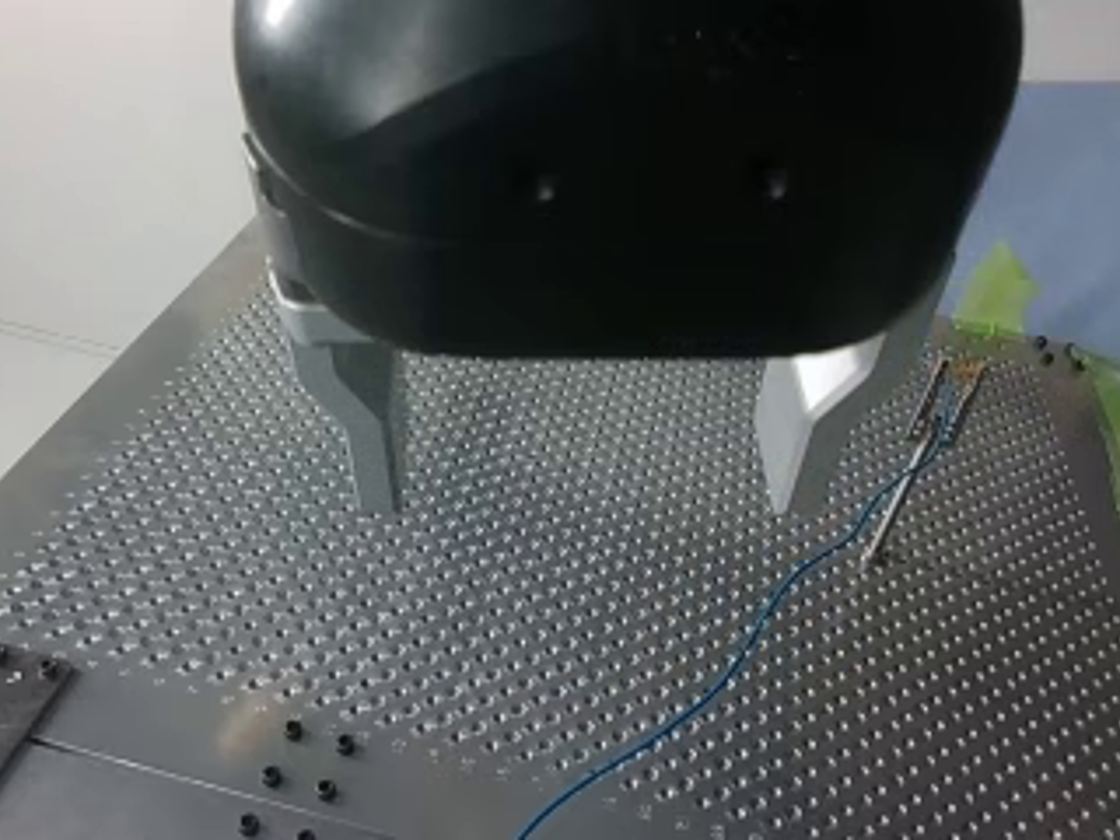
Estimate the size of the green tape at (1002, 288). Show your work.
True size ≈ 7.7 cm
Edge pixels: (985, 331), (1017, 257)
Size in the image = sqrt((1017 - 985)^2 + (331 - 257)^2) = 81 px
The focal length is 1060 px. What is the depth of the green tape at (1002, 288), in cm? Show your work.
Distance = focal length * true size / size in the image = 1060 * 7.7 / 81 = 100.8 cm
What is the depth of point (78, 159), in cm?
171.9
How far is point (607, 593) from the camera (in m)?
0.707
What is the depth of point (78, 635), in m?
0.625
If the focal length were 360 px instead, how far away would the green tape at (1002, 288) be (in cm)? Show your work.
Distance = focal length * true size / size in the image = 360 * 7.7 / 81 = 34.2 cm
